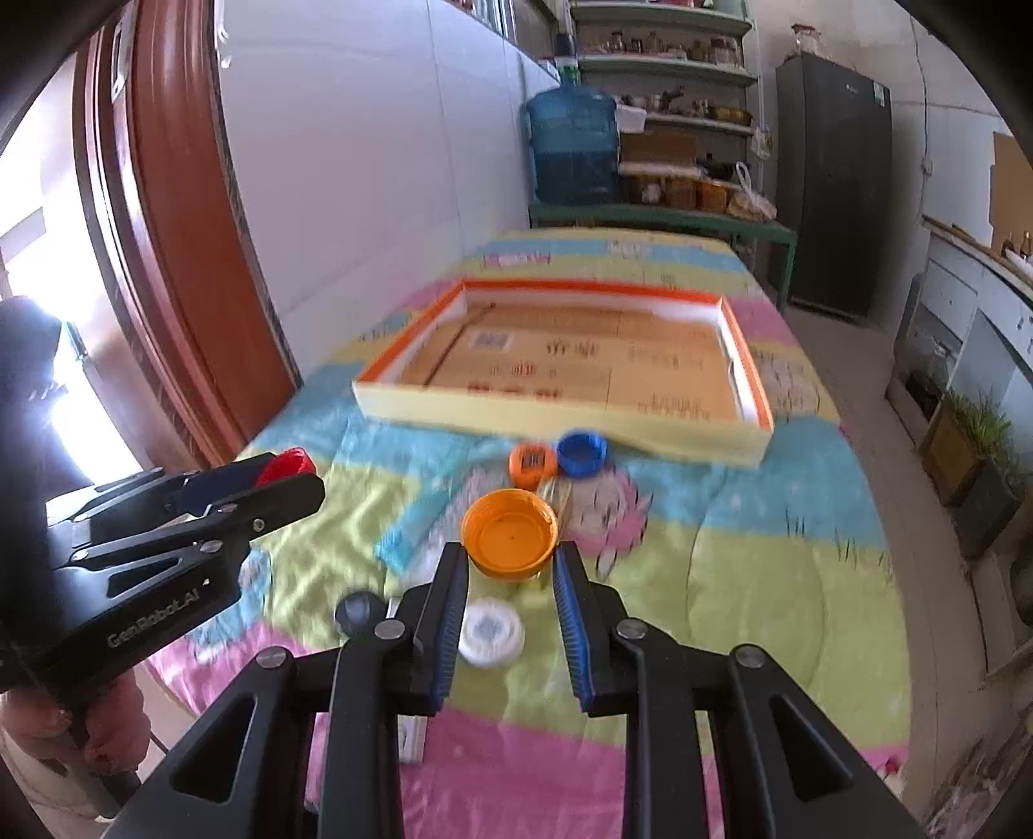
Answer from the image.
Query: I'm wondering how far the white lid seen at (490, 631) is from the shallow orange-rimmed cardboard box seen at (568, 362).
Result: About 9.2 inches apart.
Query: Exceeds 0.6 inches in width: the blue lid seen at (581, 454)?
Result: yes
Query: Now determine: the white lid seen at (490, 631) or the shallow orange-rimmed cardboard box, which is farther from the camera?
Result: The shallow orange-rimmed cardboard box, by depth.
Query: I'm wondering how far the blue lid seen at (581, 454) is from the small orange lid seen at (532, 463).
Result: approx 1.3 inches
